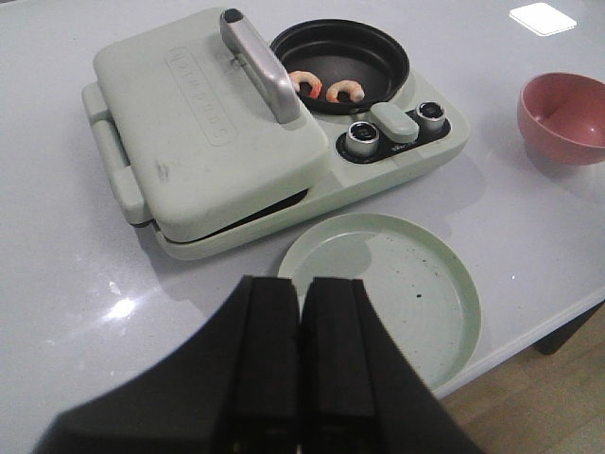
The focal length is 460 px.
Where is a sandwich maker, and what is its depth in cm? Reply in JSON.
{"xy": [219, 158], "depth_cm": 40.1}
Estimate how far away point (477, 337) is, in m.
0.404
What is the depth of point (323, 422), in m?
0.072
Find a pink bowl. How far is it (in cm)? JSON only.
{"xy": [561, 106], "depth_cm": 57.5}
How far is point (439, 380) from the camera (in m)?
0.388
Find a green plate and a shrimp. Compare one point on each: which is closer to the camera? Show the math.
Green plate: at (421, 288), depth ≈ 44.5 cm
Shrimp: at (352, 87), depth ≈ 53.8 cm
Compare the depths: 44.5 < 53.8
Answer: green plate
